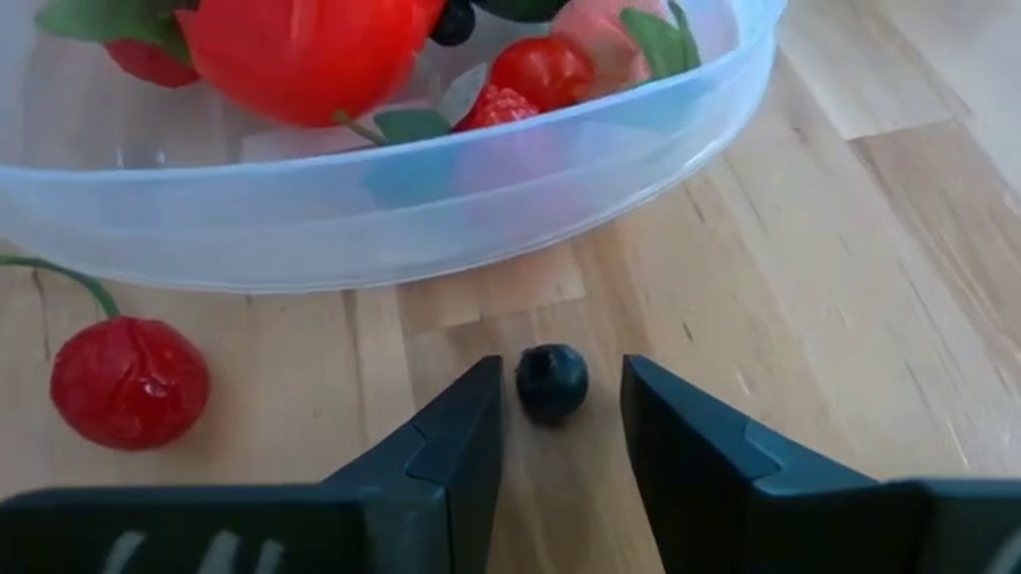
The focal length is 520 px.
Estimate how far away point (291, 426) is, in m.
0.109
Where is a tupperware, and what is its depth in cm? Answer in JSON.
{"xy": [477, 190], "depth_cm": 8.2}
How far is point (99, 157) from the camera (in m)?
0.136
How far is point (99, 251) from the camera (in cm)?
8.4
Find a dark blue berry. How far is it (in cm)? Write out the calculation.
Position in the image: (552, 383)
Edges: (551, 345), (551, 426)
Apparent size = 426 - 345 = 81 px
Real size ≈ 1.8 cm
Distance = focal length × real size / apparent size = 520 × 1.8 / 81 = 11.6 cm
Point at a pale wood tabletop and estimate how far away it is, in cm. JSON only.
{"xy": [894, 287], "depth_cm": 13.1}
